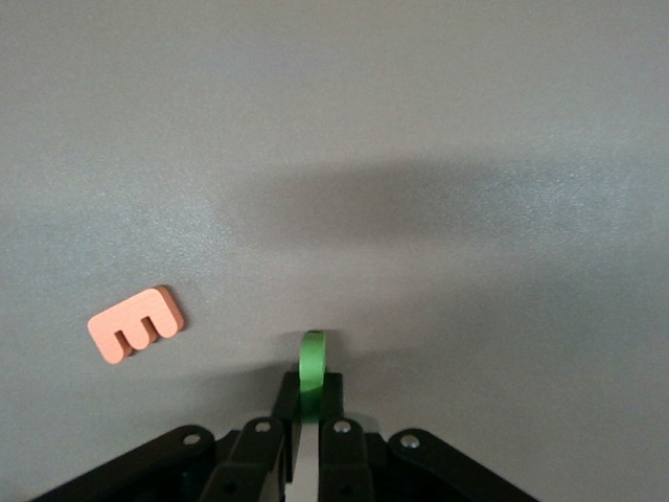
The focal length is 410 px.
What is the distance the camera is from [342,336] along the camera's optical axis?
16.4cm

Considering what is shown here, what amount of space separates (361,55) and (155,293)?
0.396 ft

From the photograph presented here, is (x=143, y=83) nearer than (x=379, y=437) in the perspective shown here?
No

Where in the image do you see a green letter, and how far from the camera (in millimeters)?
(312, 361), 147 millimeters

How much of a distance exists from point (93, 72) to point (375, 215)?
0.121 metres

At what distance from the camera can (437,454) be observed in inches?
4.12

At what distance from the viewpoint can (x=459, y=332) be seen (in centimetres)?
16.6

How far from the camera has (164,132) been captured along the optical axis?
155 millimetres

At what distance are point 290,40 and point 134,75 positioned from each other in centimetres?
6.1

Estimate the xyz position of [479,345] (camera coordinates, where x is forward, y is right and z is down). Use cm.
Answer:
(16.6, 5.8, 3.7)

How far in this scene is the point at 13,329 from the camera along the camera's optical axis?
0.160 m

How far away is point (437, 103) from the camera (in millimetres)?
157

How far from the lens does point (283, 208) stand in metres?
0.159

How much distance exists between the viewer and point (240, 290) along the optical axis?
0.529 feet

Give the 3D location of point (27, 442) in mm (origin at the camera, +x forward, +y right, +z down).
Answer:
(164, -126, 76)

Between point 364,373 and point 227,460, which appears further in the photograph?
point 364,373

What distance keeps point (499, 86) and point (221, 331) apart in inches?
5.77

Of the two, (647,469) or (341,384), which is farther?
(647,469)
